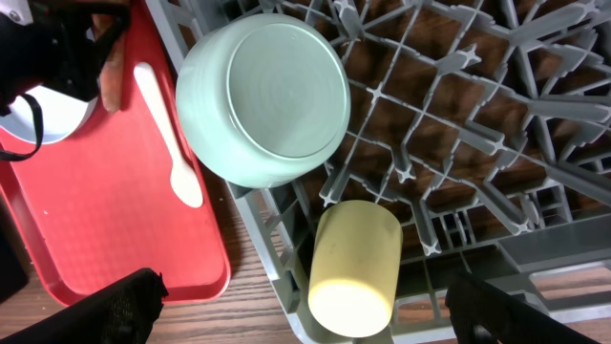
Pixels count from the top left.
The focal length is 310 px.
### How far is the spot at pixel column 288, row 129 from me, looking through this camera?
185 mm

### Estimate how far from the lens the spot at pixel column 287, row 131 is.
185 mm

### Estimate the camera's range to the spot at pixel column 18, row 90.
209 mm

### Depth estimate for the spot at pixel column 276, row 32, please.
180 mm

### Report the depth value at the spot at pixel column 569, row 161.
239 mm

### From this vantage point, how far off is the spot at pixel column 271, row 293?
345 mm

